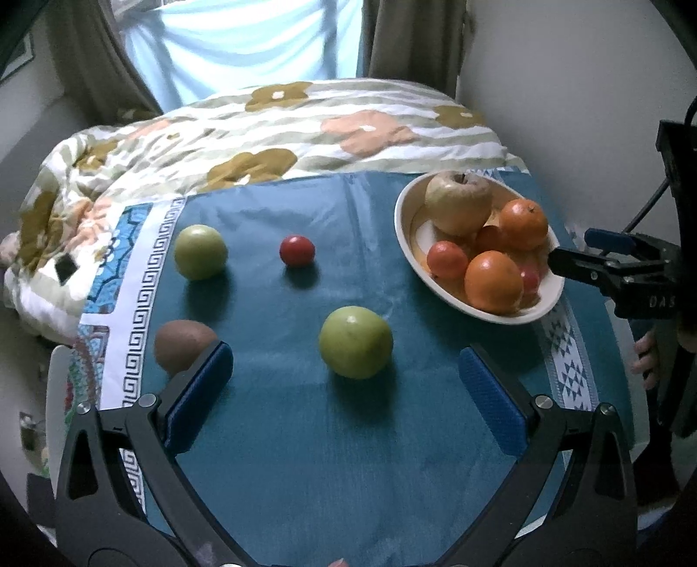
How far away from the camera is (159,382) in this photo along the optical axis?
7.27 inches

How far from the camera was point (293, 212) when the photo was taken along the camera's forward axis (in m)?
0.299

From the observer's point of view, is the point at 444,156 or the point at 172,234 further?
the point at 444,156

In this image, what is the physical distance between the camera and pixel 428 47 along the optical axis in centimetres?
98.2

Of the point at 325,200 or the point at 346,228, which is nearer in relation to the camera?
the point at 346,228

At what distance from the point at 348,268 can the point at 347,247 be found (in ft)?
0.083

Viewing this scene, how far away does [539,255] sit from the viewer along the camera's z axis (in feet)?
0.833

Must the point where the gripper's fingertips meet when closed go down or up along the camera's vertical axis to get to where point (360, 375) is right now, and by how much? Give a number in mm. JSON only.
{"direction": "down", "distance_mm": 40}

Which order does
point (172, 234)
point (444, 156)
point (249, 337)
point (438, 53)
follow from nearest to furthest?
point (249, 337), point (172, 234), point (444, 156), point (438, 53)

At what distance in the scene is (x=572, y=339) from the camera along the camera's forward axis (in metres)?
0.208

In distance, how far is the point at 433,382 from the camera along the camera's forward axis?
19.5cm

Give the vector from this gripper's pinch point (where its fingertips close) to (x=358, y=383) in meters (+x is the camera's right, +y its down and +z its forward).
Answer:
(0.009, 0.056, 0.066)

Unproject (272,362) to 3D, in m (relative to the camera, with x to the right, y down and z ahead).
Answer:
(-0.061, 0.078, 0.205)

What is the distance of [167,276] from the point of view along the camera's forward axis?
0.814 feet

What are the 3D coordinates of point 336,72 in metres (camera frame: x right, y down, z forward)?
(-0.059, -1.093, 1.214)

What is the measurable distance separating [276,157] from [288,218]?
45.3 cm

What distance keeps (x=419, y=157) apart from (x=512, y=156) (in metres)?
0.322

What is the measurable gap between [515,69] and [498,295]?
110.6 cm

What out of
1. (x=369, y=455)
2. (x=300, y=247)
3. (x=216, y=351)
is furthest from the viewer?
(x=300, y=247)

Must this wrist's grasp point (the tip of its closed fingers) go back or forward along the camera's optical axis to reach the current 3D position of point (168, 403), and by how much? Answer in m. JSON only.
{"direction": "back", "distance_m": 0.069}

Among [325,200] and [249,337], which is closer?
[249,337]

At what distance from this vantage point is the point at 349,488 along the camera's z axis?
14.8cm

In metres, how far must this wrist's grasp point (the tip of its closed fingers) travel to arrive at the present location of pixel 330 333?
0.050

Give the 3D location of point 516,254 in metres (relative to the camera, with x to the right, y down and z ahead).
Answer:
(0.193, -0.015, 0.261)

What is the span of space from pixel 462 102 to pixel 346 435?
1510 mm

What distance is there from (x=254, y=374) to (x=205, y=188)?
0.599m

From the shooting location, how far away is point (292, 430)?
6.85 inches
